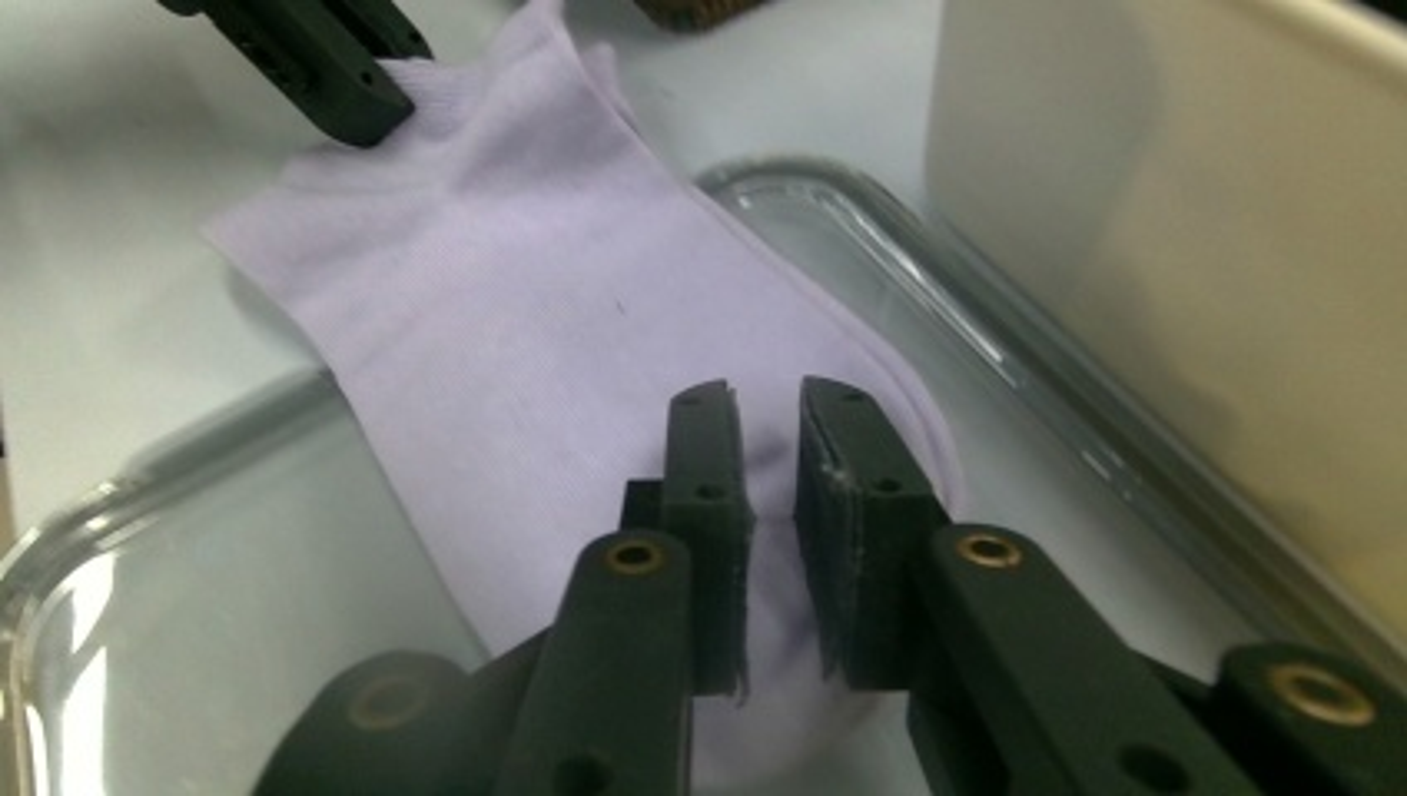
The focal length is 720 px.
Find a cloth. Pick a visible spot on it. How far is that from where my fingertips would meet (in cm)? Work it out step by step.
Where the fingertips would meet: at (759, 439), depth ≈ 11.2 cm
Cloth: at (519, 286), depth ≈ 14.8 cm
Forward = object depth − fingertip depth = 14.8 − 11.2 = 3.6 cm
Right of the fingertips ≈ -4.6 cm
Down from the fingertips ≈ -2.9 cm
Distance = √(forward² + right² + down²) = √(3.6² + (-4.6)² + (-2.9)²) = 6.5 cm
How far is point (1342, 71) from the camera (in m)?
0.075
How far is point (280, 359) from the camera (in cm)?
15.9
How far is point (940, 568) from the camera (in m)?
0.066
